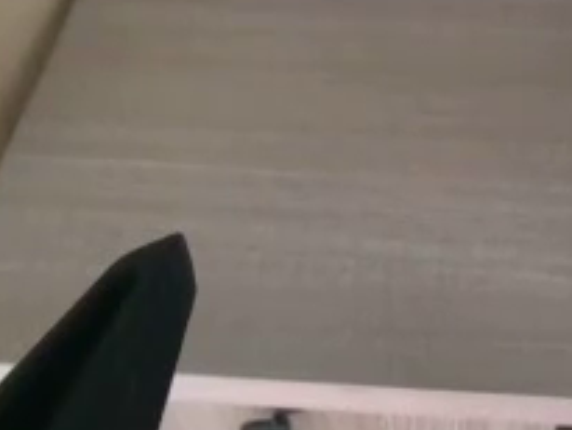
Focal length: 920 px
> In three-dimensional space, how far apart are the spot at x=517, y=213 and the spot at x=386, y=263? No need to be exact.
0.07 meters
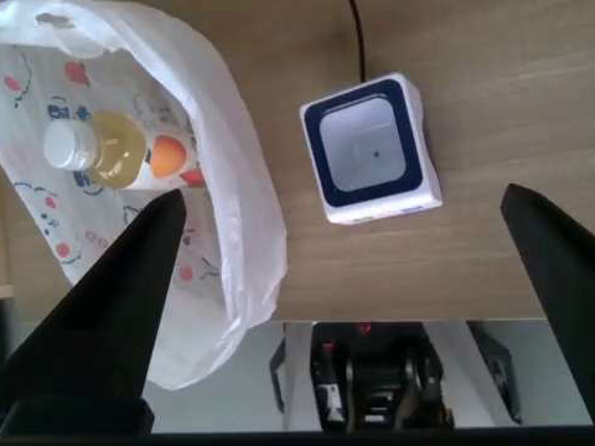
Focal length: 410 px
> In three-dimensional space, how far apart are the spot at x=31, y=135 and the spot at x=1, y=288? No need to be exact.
0.40 meters
